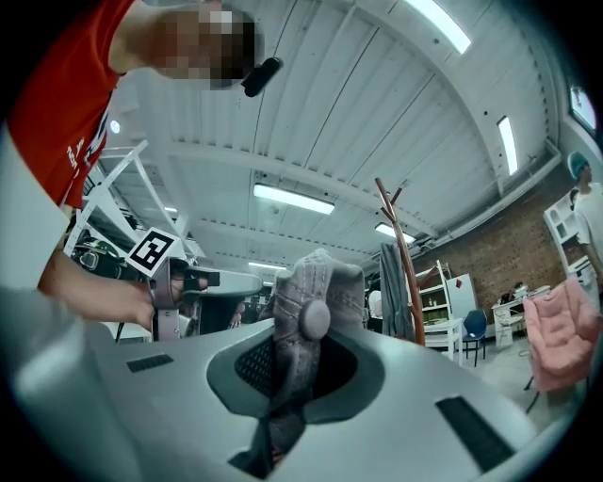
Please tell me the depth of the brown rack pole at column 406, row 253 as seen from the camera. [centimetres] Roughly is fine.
50 cm
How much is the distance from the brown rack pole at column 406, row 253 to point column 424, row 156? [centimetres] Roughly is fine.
211 cm
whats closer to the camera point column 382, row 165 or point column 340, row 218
Point column 382, row 165
